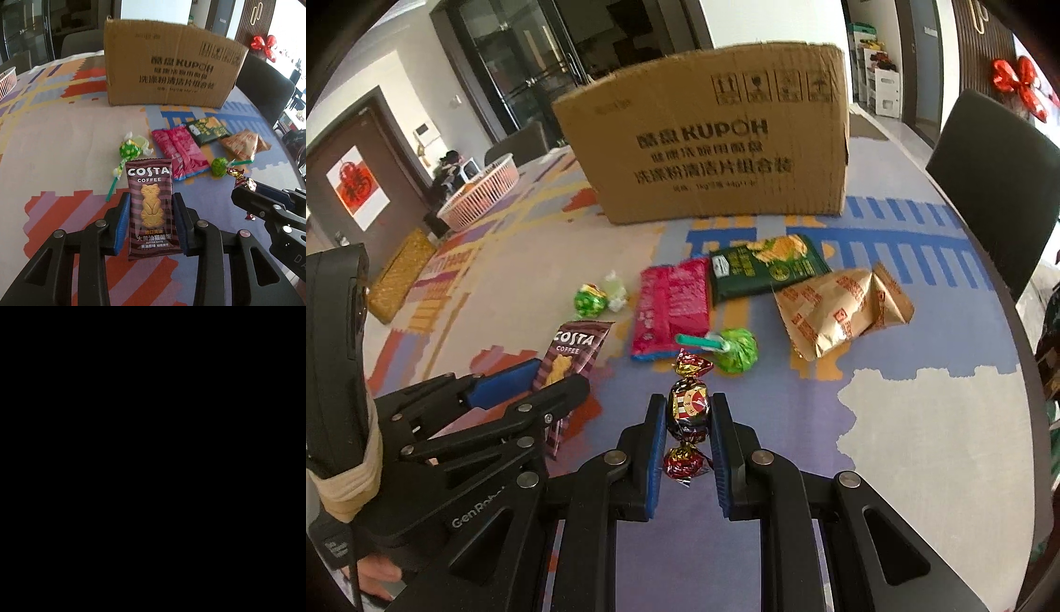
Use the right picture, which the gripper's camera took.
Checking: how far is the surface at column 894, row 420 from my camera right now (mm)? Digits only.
123
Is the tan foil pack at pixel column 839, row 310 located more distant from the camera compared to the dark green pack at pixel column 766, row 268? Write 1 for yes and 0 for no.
0
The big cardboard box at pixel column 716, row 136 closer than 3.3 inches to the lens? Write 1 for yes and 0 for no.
0
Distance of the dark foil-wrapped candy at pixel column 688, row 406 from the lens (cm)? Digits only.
10.6
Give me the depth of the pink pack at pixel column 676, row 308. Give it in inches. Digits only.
7.3
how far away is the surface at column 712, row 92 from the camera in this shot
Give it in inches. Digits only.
5.9
